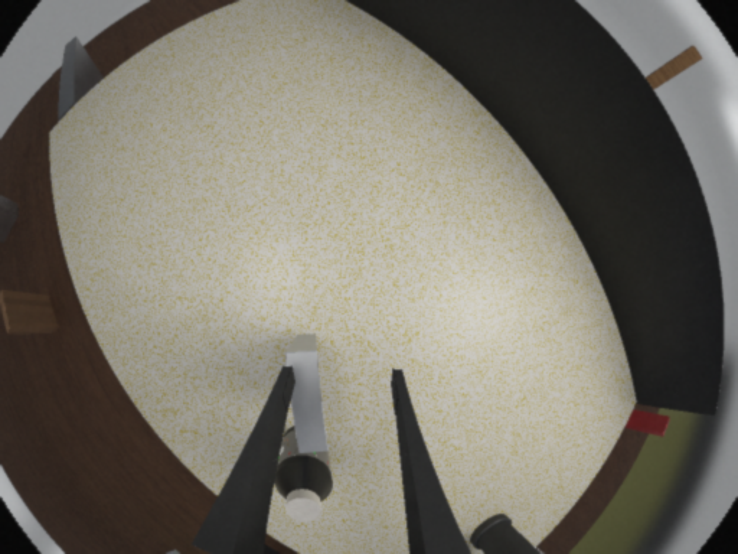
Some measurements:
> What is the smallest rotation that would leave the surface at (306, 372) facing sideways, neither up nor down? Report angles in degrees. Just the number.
90
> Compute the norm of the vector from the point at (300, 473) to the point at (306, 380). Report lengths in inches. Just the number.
4.3
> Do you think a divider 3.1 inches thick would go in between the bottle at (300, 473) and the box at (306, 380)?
no
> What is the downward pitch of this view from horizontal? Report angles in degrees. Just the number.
76
